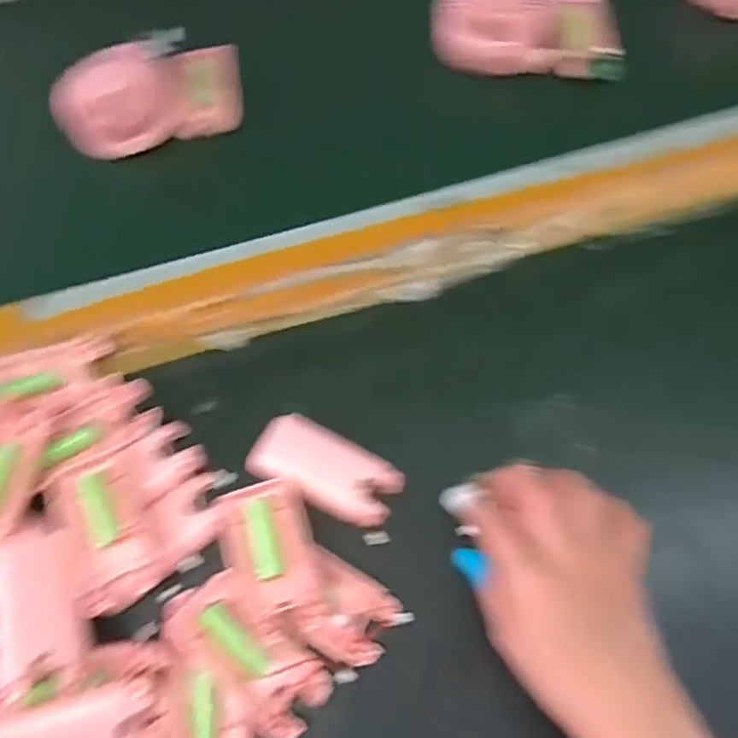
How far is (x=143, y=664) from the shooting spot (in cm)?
33.2

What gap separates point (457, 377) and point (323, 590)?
17.8 cm

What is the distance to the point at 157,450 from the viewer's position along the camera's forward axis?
15.29 inches

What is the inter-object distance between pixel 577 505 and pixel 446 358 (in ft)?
0.49

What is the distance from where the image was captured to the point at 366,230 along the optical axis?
18.04 inches

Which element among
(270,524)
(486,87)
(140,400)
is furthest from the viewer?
(486,87)

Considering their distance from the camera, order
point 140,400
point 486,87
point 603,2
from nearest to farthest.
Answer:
1. point 140,400
2. point 603,2
3. point 486,87

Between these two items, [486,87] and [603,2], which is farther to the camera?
[486,87]

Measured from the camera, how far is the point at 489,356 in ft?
1.42

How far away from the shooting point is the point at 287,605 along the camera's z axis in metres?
0.34

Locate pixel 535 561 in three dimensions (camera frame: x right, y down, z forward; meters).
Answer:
(0.092, 0.107, 0.317)

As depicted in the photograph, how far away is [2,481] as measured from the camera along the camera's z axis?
377mm

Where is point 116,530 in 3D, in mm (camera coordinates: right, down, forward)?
(-157, 101, 356)

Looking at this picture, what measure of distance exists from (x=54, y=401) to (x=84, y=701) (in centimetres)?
19.6

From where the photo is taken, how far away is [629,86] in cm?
59.0

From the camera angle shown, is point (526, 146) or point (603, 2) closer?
point (603, 2)

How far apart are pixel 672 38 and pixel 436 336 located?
16.08 inches

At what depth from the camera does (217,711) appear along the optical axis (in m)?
0.33

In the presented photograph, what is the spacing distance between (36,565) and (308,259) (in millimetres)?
278

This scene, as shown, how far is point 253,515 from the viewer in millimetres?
362

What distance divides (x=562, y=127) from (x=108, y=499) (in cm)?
57.2

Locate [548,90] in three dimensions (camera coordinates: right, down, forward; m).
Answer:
(0.191, -0.296, 0.607)

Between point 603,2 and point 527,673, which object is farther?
point 603,2
